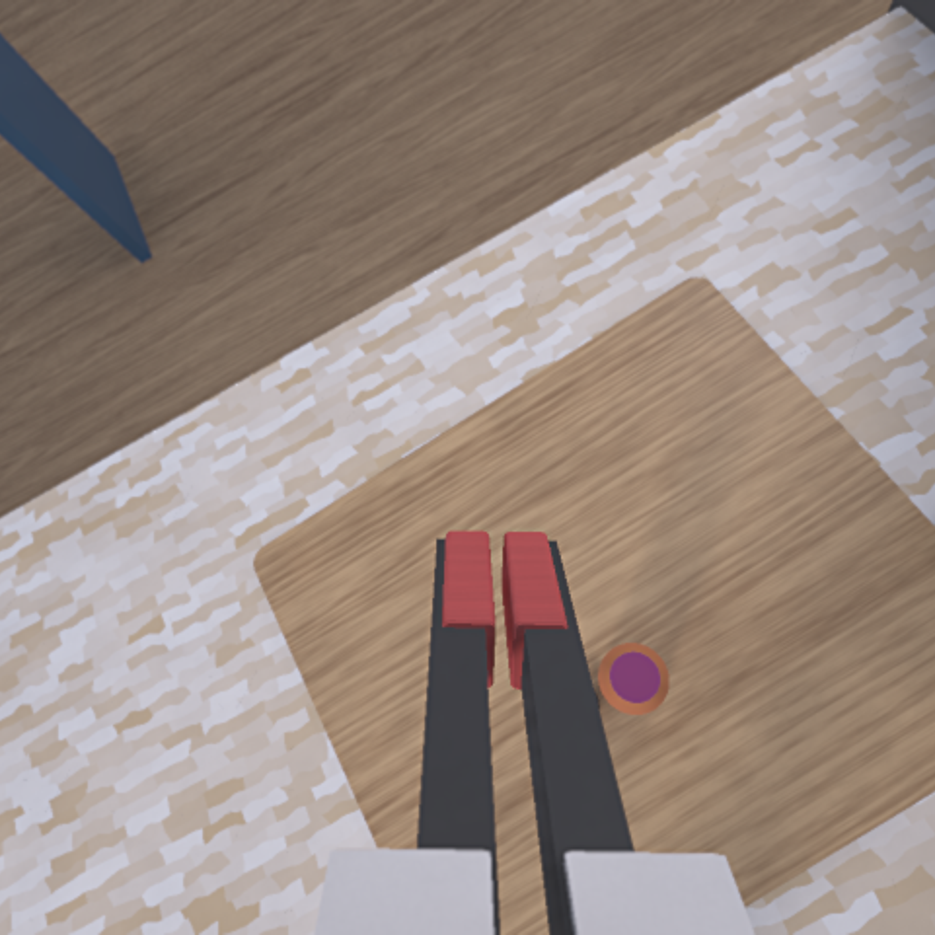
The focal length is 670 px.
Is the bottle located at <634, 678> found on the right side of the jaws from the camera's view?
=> Yes.
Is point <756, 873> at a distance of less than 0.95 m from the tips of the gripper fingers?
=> Yes.
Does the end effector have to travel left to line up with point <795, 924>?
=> No.
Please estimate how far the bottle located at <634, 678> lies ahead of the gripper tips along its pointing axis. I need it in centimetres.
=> Something like 17.9 cm.
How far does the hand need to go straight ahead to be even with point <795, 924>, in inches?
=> Roughly 5.5 in.
